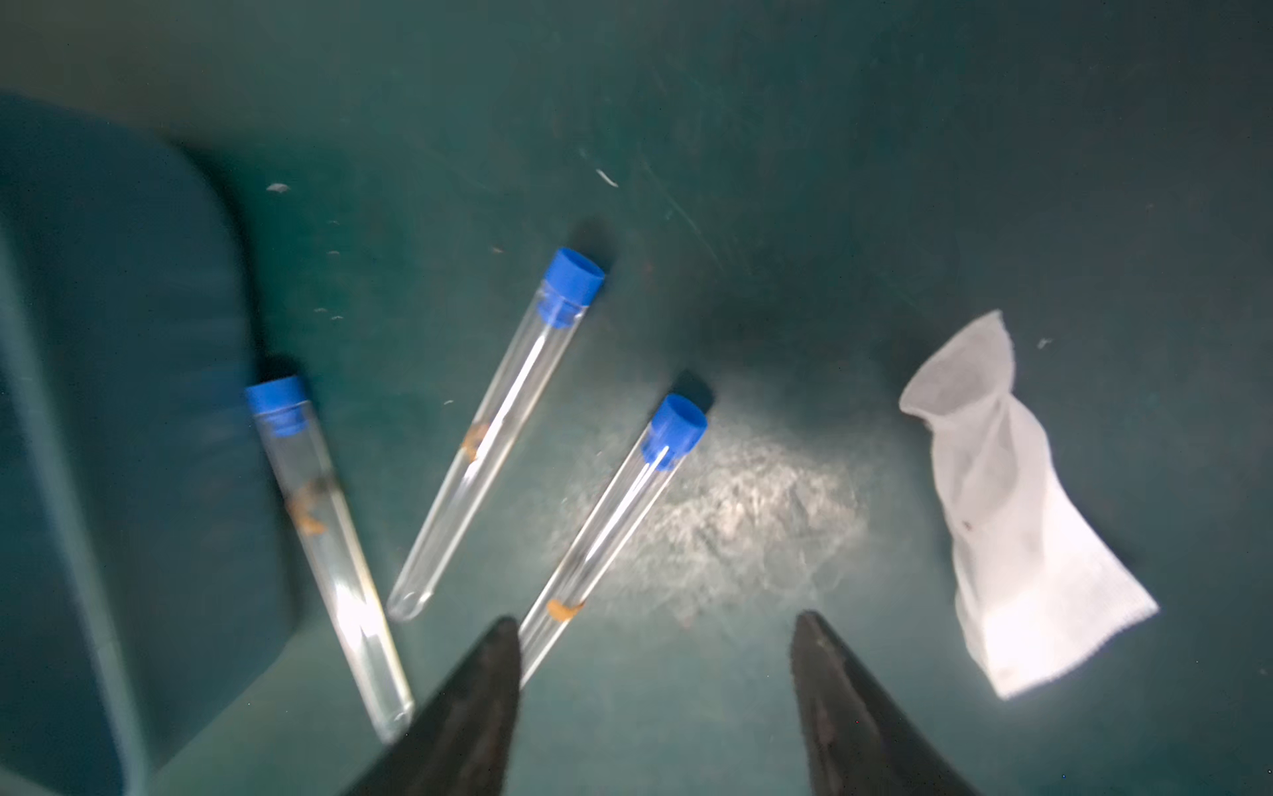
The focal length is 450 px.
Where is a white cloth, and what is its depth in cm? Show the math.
Location: (1049, 595)
Edges: (922, 366), (1081, 662)
Size in the image = sqrt((1081 - 922)^2 + (662 - 366)^2) = 336 px
Real size ≈ 9.3 cm
Depth = focal length * real size / size in the image = 450 * 9.3 / 336 = 12.5 cm
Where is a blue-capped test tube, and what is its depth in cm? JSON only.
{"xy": [572, 280], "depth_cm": 13.4}
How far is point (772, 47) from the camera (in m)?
0.120
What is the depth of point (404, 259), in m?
0.160
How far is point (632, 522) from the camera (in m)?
0.163
